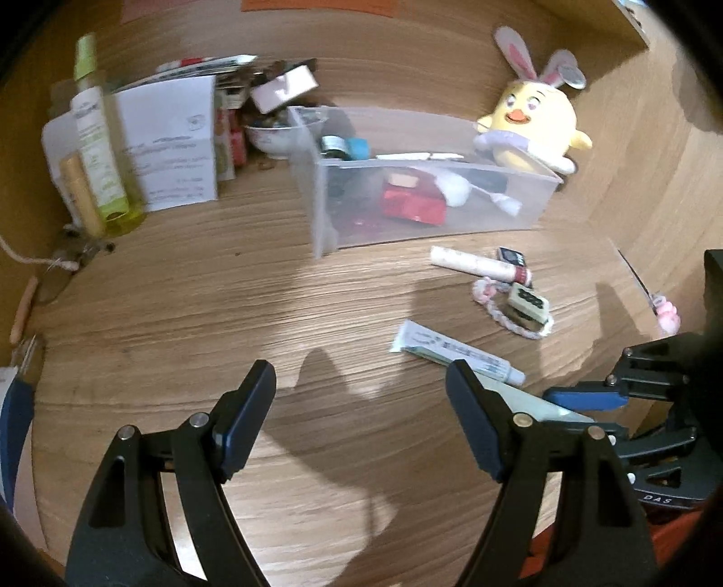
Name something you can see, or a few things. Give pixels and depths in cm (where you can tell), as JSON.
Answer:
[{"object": "yellow chick toy", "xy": [533, 131], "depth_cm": 30.1}, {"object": "pink tube", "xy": [476, 263], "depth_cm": 20.0}, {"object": "wooden table", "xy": [190, 316], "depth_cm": 16.1}, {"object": "white tube", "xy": [457, 352]}, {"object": "clear bin", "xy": [420, 180]}]

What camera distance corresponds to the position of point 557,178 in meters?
0.22

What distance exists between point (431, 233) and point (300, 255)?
112 mm

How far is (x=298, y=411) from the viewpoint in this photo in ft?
0.44

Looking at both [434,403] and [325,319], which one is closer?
[434,403]

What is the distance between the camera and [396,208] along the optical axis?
0.20m

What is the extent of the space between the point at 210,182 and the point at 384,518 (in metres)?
0.30

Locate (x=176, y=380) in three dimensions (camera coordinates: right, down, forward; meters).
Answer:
(-0.109, 0.052, 0.131)

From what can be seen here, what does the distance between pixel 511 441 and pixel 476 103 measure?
0.52 meters

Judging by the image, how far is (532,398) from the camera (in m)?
0.13

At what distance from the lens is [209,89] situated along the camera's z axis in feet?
0.53

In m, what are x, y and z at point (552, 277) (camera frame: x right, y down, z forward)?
(0.187, -0.014, 0.226)

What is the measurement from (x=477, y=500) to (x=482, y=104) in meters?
0.55

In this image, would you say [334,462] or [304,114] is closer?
[334,462]

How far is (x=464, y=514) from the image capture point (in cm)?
10.1

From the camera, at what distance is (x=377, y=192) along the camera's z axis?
17.7 cm

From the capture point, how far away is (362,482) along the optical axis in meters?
0.11

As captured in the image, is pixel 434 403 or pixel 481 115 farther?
pixel 481 115
